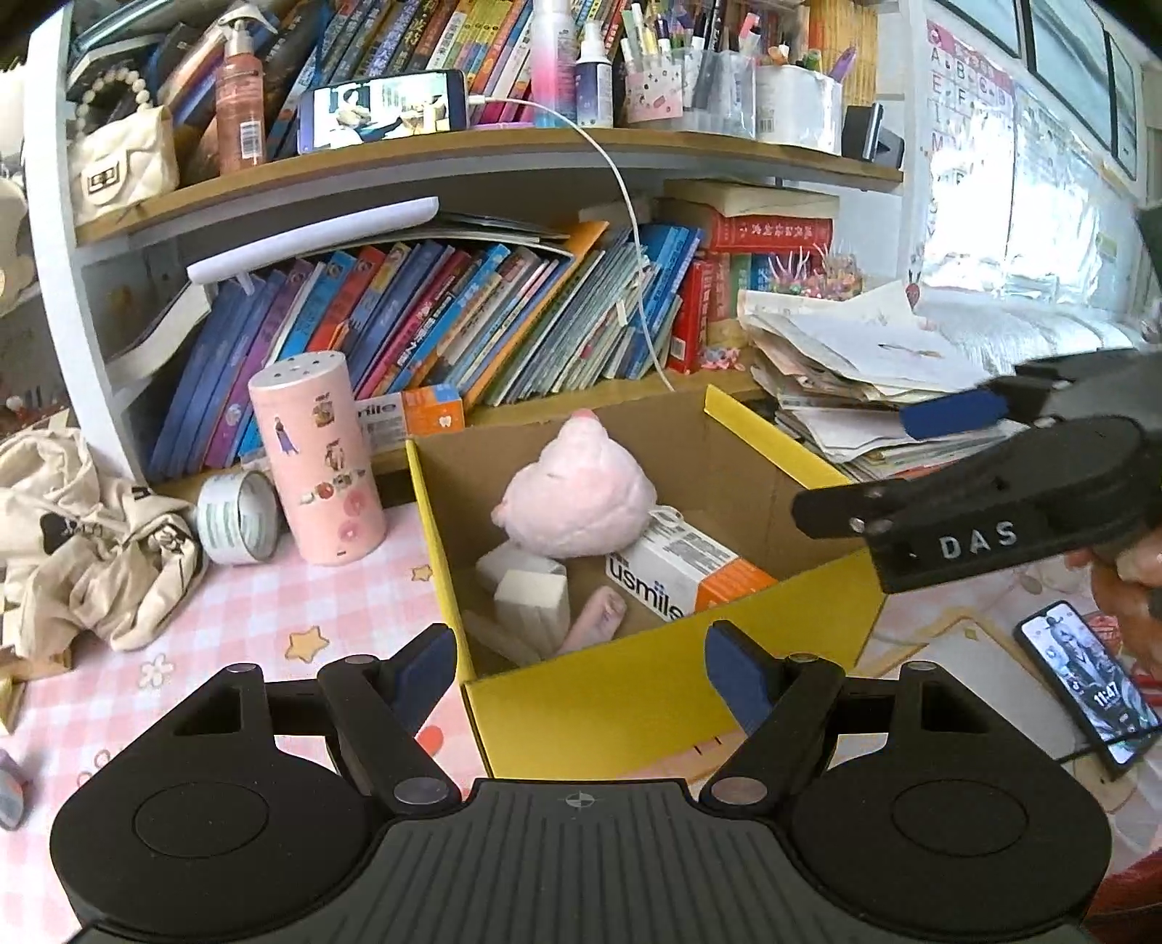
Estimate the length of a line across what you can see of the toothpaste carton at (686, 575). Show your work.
Physical size ≈ 6.6 cm
Edge pixels: (658, 615), (713, 538)
Size in pixels = √((713 - 658)² + (615 - 538)²) = 95 px
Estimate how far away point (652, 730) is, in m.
0.257
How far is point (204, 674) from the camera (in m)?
0.322
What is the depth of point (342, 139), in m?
0.366
